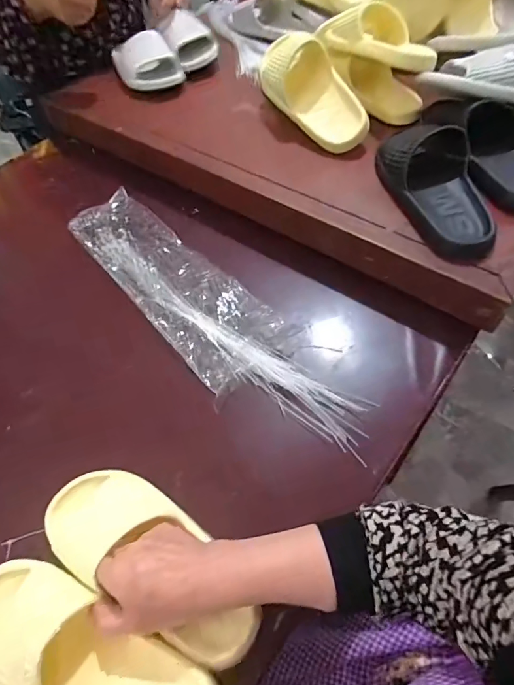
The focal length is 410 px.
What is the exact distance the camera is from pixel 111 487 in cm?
46.5

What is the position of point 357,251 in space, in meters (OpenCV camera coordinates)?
(0.143, -0.129, 0.588)

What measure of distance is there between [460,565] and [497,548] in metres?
0.028

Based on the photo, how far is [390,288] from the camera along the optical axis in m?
0.590

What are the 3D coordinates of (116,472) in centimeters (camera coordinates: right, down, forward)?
(-16.4, 15.1, 48.1)

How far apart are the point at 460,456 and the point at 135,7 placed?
4.936ft

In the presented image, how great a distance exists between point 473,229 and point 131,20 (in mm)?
925

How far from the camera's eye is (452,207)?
56.1cm

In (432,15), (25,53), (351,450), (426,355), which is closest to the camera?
(351,450)

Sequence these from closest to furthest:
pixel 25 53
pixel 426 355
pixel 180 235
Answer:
pixel 426 355 < pixel 180 235 < pixel 25 53

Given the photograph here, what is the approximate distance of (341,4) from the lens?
2.973ft

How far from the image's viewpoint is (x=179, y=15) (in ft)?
2.869

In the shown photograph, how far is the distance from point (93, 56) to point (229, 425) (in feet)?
3.017

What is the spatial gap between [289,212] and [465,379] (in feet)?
3.522

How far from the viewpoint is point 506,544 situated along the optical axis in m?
0.278

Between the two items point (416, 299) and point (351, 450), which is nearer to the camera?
point (351, 450)

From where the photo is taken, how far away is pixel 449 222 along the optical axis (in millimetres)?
552

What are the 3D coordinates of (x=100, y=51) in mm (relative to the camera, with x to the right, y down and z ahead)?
(-354, -658, 936)

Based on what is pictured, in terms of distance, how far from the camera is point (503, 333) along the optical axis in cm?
147.8

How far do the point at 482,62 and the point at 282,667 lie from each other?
882mm

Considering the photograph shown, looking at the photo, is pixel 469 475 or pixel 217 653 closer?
pixel 217 653

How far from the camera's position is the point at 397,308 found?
0.605 m

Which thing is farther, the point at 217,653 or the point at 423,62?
the point at 423,62
